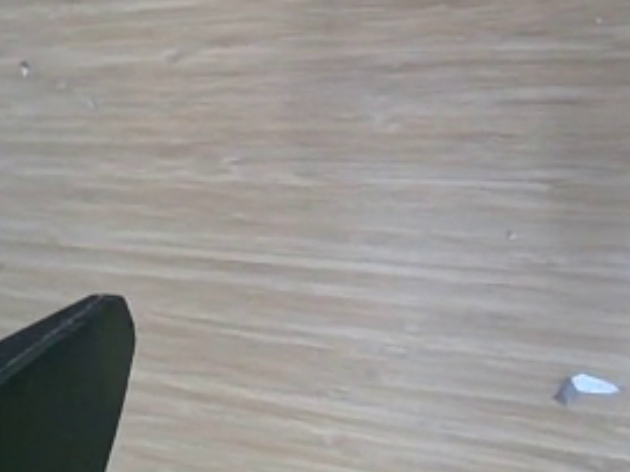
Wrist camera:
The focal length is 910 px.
What's the depth to the spot at pixel <287, 452>?
=> 15.7 in
What's the depth to the spot at pixel <363, 147>?
=> 14.0 in
What's the depth to the spot at pixel <387, 26>?
=> 13.5 in
What's the depth to the spot at pixel <628, 245>?
=> 12.1 in
What's the depth to the spot at pixel <505, 168>?
=> 12.9 in
What's the depth to the spot at pixel <43, 91>?
=> 17.4 in
Is the spot at pixel <540, 449> more distant from the camera than 7.8 in?
=> Yep
